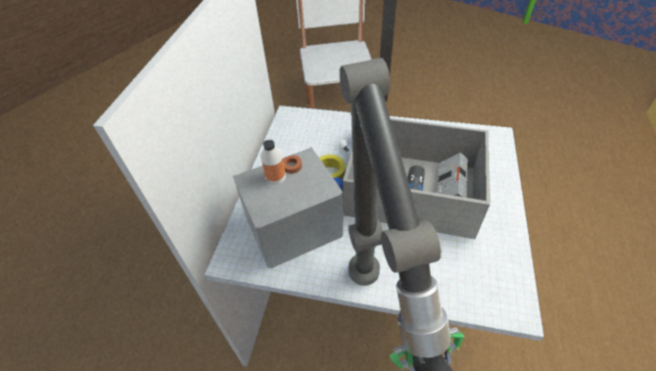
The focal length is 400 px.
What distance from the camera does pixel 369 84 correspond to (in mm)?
685

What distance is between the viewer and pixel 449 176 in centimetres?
128.0

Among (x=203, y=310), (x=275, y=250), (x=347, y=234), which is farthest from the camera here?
(x=203, y=310)

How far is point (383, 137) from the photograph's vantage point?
0.661 m

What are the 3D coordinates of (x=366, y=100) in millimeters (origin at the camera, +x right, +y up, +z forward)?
(66, 145, 680)

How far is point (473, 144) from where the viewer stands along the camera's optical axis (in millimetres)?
1304

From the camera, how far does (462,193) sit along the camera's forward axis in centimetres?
121.6

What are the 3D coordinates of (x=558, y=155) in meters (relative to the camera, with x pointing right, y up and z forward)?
(1.453, 0.192, 2.547)

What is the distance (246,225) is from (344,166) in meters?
0.375

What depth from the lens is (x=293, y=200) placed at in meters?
1.059

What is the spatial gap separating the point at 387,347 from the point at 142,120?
147.3cm

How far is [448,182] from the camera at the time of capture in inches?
49.88

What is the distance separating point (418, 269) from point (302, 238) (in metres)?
0.542

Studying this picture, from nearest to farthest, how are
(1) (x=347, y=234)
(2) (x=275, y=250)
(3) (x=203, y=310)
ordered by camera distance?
(2) (x=275, y=250)
(1) (x=347, y=234)
(3) (x=203, y=310)

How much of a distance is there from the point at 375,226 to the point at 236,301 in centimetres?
82.4

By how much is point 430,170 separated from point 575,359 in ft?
3.734

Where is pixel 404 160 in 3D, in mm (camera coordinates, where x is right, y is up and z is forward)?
(272, 90, 1419)

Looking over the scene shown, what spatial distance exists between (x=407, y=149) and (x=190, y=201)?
0.739 metres

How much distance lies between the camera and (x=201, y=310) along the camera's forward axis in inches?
77.50

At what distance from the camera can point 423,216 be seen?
46.52 inches

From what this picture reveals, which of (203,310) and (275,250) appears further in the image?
(203,310)
